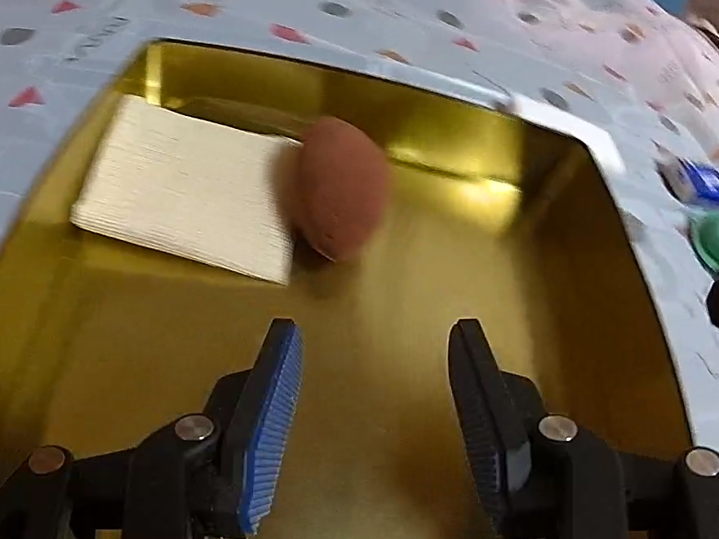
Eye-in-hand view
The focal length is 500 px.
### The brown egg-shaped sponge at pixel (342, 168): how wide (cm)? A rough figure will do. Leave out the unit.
5

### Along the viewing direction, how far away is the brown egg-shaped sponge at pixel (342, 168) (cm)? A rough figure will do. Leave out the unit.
23

